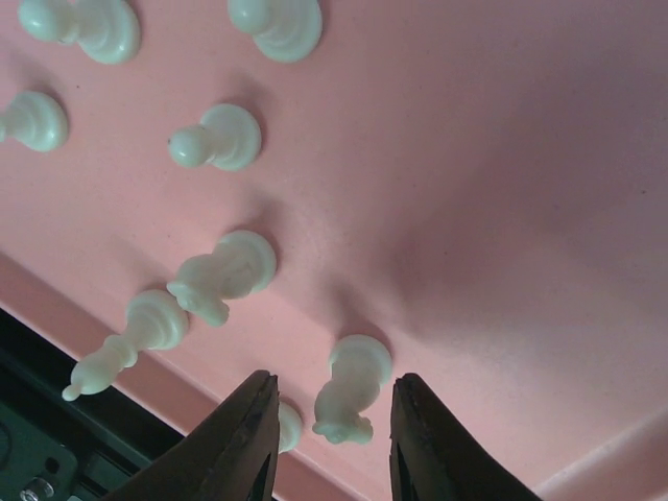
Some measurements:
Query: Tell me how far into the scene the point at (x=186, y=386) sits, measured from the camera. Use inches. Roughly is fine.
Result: 5 inches
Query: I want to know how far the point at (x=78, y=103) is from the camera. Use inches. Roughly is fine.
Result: 4 inches
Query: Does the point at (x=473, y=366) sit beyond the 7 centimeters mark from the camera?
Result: yes
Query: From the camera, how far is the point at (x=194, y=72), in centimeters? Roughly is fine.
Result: 10 centimeters
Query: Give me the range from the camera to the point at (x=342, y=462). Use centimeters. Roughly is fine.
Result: 13 centimeters
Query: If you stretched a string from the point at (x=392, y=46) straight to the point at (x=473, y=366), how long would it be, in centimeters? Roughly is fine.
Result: 8 centimeters
